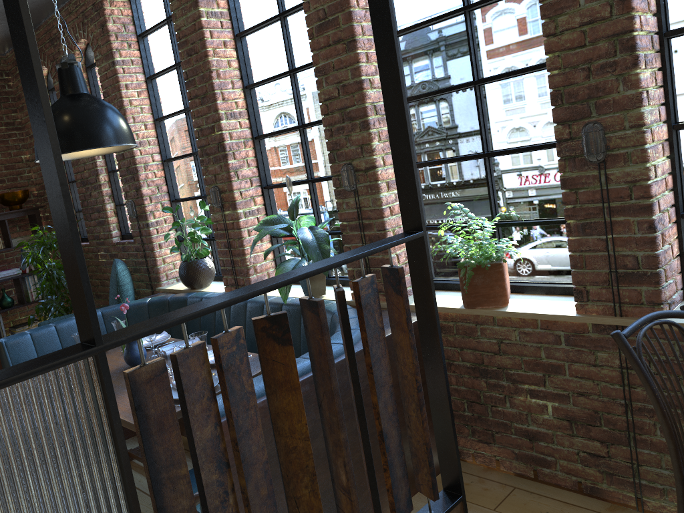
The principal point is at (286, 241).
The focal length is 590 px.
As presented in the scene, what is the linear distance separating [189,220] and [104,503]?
3.72 m

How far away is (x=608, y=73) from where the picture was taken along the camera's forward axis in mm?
2114

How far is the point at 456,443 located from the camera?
4.21 ft

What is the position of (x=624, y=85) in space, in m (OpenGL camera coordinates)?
(1.20, 0.55, -2.08)

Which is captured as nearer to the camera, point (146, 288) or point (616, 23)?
point (616, 23)

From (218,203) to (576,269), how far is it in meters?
2.32

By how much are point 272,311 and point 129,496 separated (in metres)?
2.79

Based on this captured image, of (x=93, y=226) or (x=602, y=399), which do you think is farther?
(x=93, y=226)

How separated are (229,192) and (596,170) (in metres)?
2.31

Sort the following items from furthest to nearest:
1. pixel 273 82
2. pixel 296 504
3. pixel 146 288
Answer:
pixel 146 288 → pixel 273 82 → pixel 296 504

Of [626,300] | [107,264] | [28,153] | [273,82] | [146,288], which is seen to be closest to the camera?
[626,300]

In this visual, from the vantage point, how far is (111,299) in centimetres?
478

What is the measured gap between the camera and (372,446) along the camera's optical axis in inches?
101

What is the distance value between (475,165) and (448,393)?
1.86 m

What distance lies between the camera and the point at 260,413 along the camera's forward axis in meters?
2.15

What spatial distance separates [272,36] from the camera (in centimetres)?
372

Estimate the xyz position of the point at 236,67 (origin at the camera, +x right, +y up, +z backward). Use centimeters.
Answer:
(-34, 116, -393)

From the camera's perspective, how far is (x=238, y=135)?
3.92 metres

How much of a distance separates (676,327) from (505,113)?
1195 millimetres

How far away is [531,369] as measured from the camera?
8.47 feet

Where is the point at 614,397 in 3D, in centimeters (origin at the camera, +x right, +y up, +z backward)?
(131, -62, -234)

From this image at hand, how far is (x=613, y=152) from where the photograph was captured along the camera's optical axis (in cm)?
216

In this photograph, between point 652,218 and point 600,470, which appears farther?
point 600,470
